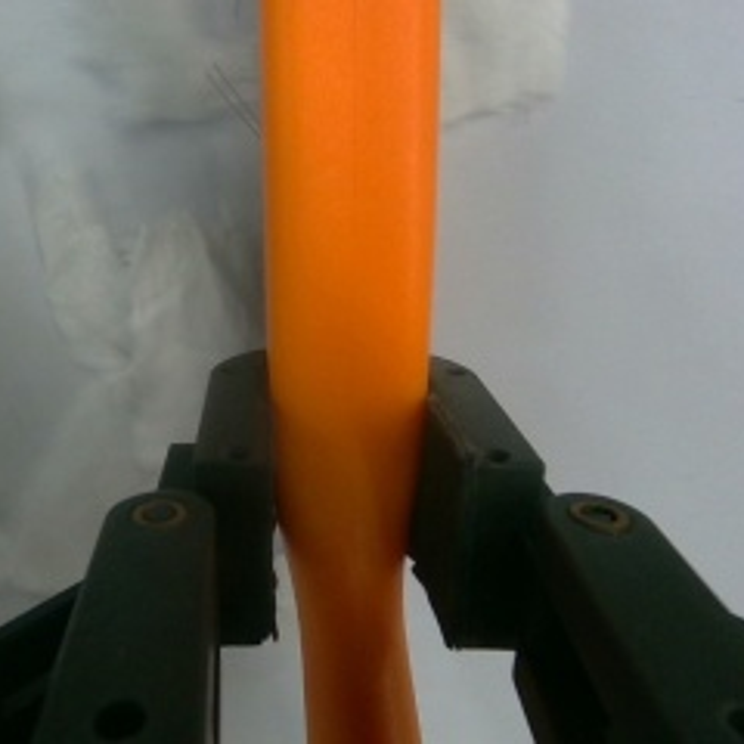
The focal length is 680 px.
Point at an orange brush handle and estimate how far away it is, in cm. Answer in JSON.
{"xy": [348, 54], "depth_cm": 7.7}
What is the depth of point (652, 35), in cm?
17.0
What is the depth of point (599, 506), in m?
0.073
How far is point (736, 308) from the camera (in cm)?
17.6
